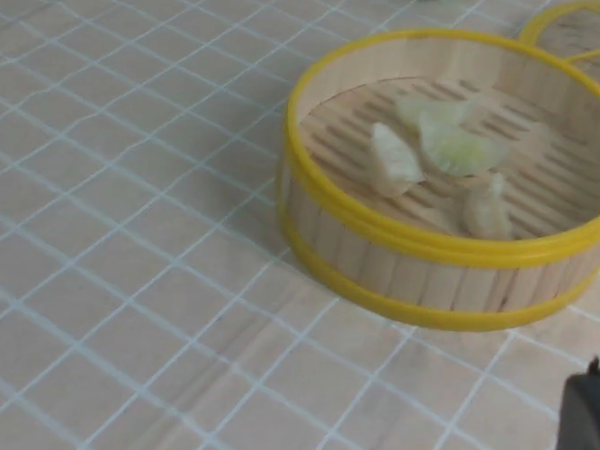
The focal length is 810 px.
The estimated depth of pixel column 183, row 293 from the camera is 0.475 metres.
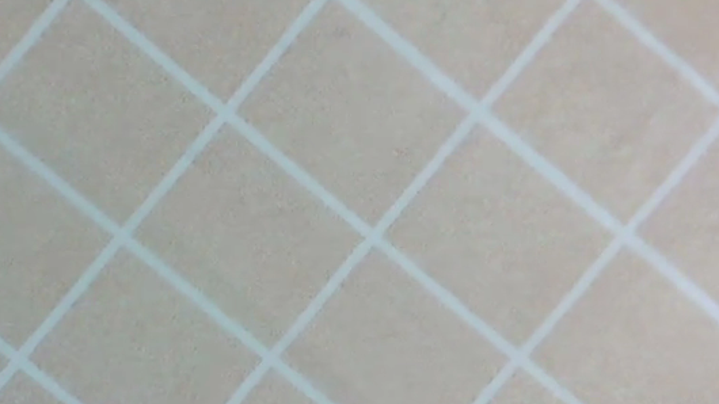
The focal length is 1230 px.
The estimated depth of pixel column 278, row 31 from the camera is 0.312 metres.
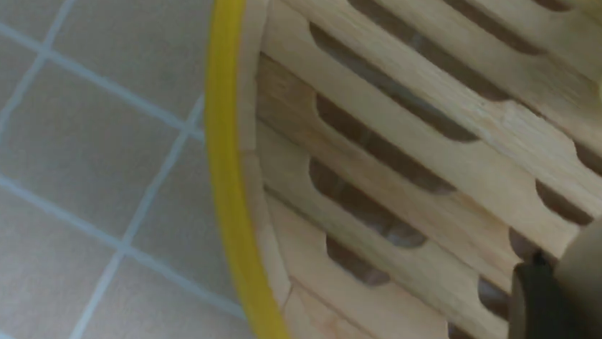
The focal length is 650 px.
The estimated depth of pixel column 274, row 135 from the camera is 0.179 metres.
